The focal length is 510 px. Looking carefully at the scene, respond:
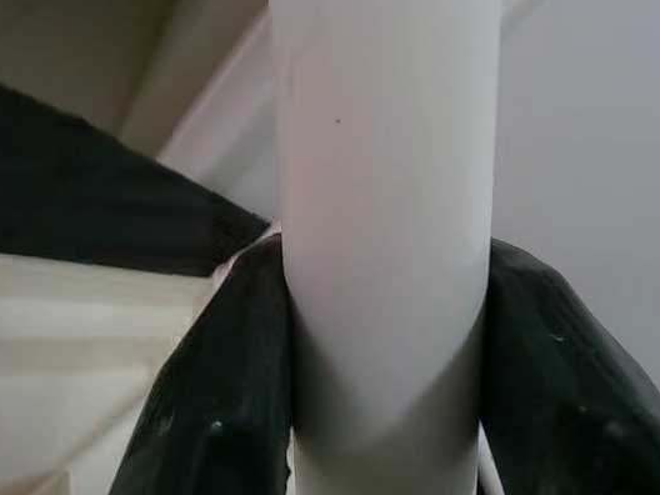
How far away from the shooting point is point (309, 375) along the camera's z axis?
2.95 inches

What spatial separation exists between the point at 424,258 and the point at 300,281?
18 mm

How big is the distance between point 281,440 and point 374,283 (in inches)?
0.92

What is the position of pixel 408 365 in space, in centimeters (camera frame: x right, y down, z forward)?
(1.1, 1.6, 6.9)

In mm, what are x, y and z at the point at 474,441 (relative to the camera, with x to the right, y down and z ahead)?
(23, 31, 80)

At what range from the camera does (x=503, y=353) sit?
69mm

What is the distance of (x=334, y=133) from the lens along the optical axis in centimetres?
6.5

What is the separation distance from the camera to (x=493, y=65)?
0.227ft

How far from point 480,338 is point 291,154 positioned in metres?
0.04

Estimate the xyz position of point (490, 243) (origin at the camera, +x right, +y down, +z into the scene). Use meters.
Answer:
(0.026, -0.001, 0.082)

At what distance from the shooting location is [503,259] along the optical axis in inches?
2.98

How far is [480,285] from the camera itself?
2.85 inches

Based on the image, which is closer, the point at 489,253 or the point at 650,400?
the point at 650,400

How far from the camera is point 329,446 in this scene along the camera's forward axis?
0.07m

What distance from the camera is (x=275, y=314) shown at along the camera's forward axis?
69 mm

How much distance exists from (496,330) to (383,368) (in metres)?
0.02

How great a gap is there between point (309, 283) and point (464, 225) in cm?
2.3

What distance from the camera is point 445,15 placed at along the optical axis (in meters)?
0.06
